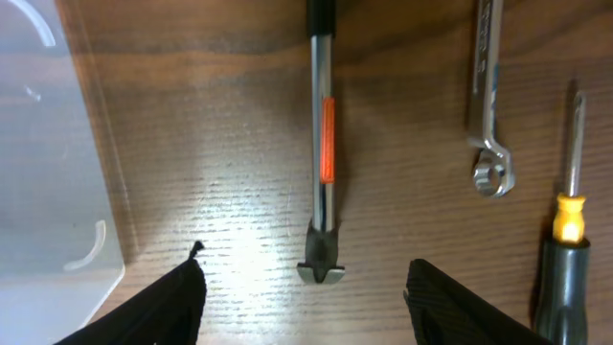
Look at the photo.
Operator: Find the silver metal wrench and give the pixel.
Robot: (488, 106)
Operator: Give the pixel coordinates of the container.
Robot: (48, 163)
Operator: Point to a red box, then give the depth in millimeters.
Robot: red box not visible
